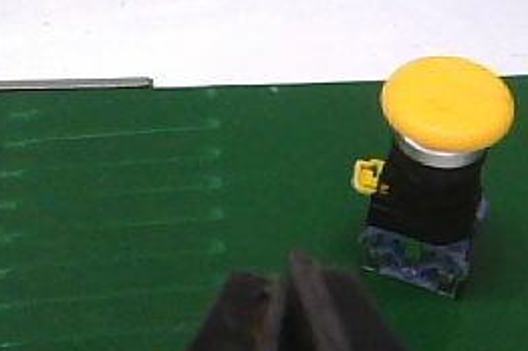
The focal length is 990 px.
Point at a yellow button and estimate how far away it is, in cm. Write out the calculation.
Location: (448, 103)
Edge pixels: (381, 104), (512, 104)
Apparent size = 512 − 381 = 131 px
Physical size ≈ 3.9 cm
Depth = focal length × physical size / apparent size = 990 × 3.9 / 131 = 29.5 cm
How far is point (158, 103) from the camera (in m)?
0.387
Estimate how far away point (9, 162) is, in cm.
36.3
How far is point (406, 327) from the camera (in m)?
0.313
